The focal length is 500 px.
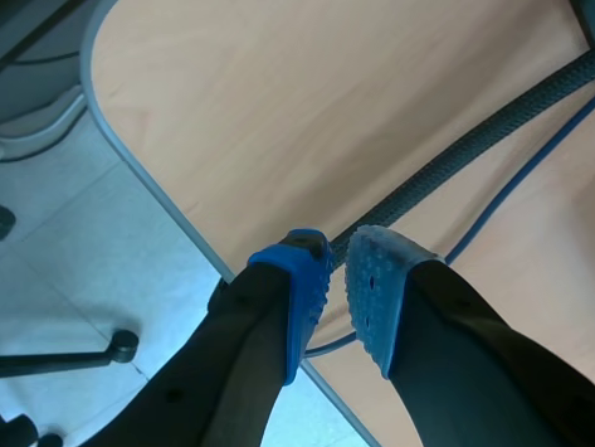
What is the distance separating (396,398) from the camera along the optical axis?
0.335m

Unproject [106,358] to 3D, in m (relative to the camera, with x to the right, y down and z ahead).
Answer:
(-0.425, 0.300, 1.088)

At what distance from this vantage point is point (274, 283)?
4.84 inches

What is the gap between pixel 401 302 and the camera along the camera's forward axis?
130 millimetres

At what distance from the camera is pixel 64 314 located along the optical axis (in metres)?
1.094

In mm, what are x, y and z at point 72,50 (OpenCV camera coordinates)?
(-274, -210, 600)

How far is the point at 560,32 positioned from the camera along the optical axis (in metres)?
0.256

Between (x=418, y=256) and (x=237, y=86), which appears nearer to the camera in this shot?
(x=418, y=256)

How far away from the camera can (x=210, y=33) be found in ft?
0.824

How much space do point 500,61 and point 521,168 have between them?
0.200 ft

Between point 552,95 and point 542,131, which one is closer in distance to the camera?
point 552,95

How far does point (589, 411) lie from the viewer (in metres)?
0.079

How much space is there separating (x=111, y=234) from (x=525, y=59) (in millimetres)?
924

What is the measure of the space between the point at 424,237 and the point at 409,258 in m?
0.168

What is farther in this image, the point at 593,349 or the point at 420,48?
the point at 593,349

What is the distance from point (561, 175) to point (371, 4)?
144mm

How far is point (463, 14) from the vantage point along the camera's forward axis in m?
0.252
